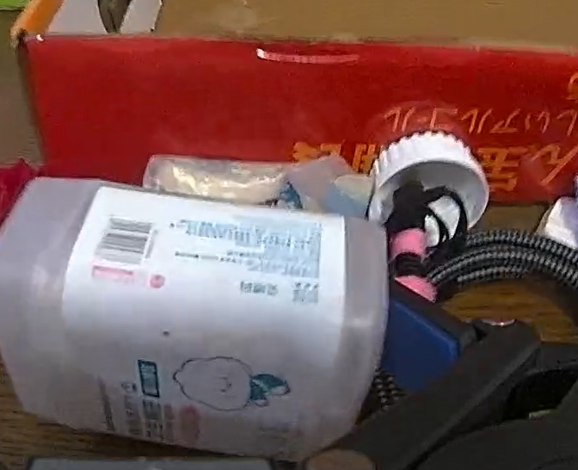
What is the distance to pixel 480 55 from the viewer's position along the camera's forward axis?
192 mm

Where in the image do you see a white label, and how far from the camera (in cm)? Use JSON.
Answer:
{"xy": [187, 306], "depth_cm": 12.3}

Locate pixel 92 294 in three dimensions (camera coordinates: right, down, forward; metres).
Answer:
(-0.038, 0.012, 0.123)

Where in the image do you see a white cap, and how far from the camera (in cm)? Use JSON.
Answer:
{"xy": [427, 168], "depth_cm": 20.4}

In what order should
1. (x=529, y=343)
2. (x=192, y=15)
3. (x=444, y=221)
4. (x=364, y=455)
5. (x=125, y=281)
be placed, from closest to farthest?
(x=364, y=455), (x=529, y=343), (x=125, y=281), (x=444, y=221), (x=192, y=15)

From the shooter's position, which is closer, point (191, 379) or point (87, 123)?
point (191, 379)

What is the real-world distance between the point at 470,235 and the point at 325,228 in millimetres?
90

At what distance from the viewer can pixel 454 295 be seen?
0.685ft

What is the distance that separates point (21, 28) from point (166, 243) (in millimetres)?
110

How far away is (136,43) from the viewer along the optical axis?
0.186 m

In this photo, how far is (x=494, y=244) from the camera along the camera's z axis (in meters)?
0.203

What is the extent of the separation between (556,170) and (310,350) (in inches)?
5.79

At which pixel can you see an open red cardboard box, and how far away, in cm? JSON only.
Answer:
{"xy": [419, 99], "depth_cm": 20.1}

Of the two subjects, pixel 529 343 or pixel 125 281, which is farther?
pixel 125 281

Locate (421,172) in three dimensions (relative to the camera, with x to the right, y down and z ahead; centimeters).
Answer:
(4.3, -1.9, 20.5)

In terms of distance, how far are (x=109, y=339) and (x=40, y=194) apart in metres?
0.037

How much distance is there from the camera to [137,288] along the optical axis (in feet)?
0.405

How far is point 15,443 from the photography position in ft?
0.530

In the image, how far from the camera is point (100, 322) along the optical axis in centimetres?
12.4

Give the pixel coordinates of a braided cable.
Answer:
[531, 271]

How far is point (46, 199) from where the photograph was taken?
134mm
